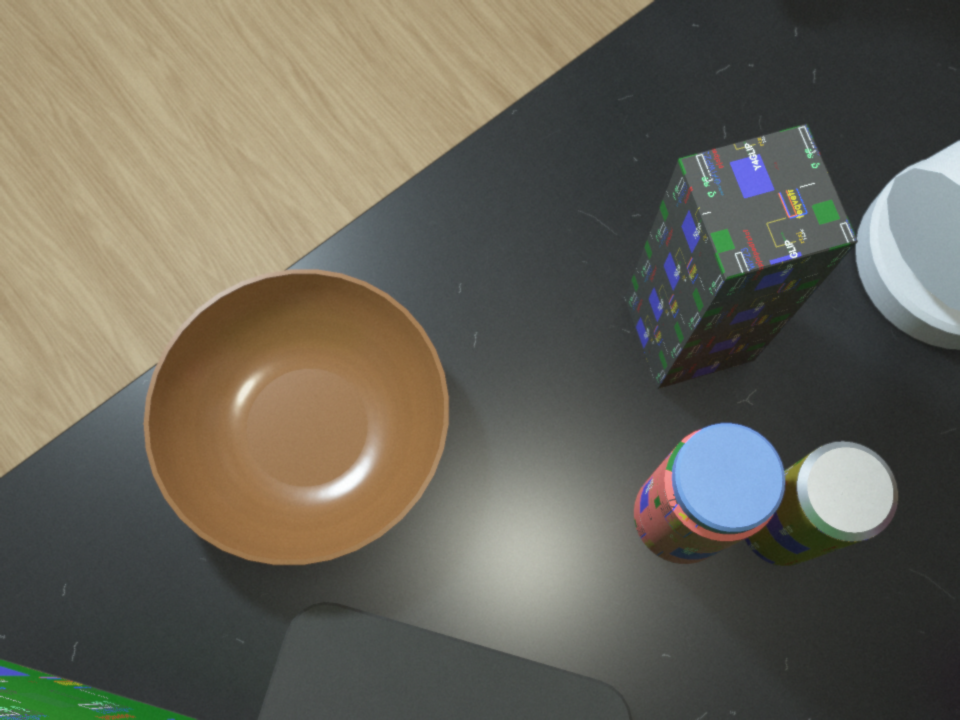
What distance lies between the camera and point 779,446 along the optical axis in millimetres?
699

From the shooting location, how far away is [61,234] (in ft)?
5.26

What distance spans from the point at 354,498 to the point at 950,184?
40.4 cm

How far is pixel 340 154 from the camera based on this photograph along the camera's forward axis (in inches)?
64.72

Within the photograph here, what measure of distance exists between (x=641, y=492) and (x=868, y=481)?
148mm

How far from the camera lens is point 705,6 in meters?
0.80

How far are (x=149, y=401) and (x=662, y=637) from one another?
35.2cm

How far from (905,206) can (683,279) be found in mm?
175

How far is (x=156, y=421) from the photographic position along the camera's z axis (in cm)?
66.0

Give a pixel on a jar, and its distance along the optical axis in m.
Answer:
[709,494], 0.546 m

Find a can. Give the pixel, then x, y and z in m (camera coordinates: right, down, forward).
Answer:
(828,505), at (0.182, 0.076, 0.553)

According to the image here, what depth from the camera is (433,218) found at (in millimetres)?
745

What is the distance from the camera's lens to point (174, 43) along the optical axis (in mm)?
1700

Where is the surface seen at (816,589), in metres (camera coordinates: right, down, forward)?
(0.214, 0.146, 0.672)

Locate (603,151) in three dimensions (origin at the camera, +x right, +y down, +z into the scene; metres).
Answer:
(0.089, -0.150, 0.761)

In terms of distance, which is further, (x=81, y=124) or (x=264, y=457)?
(x=81, y=124)

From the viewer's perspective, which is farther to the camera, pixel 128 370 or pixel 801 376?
pixel 128 370

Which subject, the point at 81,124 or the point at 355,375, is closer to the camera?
the point at 355,375

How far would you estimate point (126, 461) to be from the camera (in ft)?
2.28
